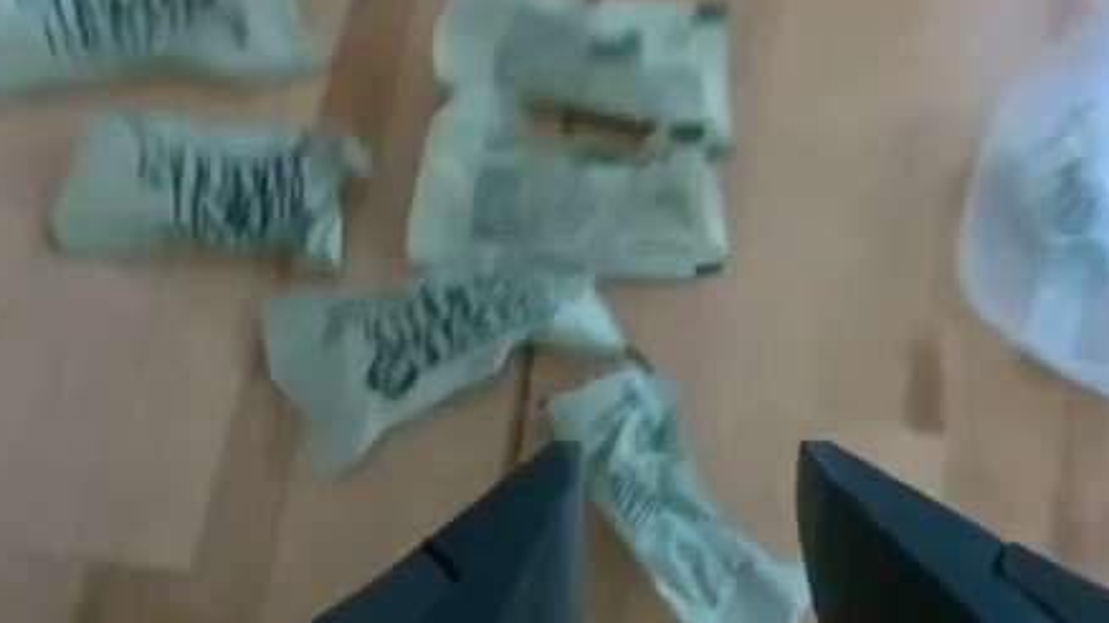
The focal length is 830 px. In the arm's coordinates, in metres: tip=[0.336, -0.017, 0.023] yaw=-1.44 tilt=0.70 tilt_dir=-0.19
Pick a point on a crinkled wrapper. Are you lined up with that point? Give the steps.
Crinkled wrapper: at (669, 502)
Going straight down, the gripper lands at: (653, 505)
Offset right in the picture ~ 0.003 m
Offset up in the picture ~ 0.001 m
Picture right, in the arm's axes = (cos(yaw), sin(yaw)) = (cos(-1.44), sin(-1.44)) = (0.130, -0.991)
Picture up, in the arm's axes = (-sin(yaw), cos(yaw)) = (0.991, 0.130)
Move = offset right * picture right + offset up * picture up = 0.003 * (0.130, -0.991) + 0.001 * (0.991, 0.130) = (0.001, -0.003) m
Goal = tip + move = (0.336, -0.017) + (0.001, -0.003) = (0.337, -0.020) m
Length of the move = sqrt(0.001**2 + (-0.003)**2) = 0.003 m
Lined up (within 0.02 m)? 0.003 < 0.02, so yes
